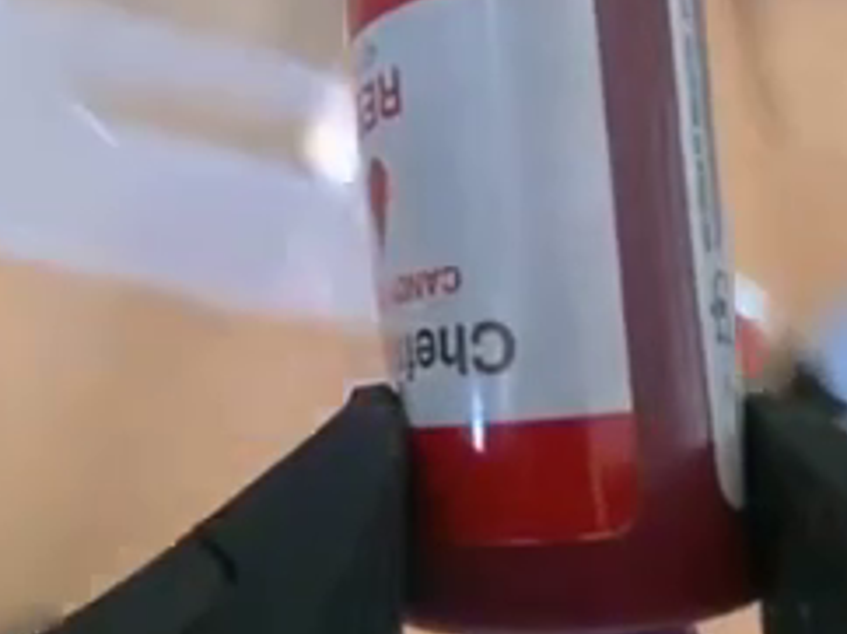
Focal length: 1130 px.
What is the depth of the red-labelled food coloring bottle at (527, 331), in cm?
10.0
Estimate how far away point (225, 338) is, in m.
0.27
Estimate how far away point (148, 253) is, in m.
0.27
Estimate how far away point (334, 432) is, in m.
0.10
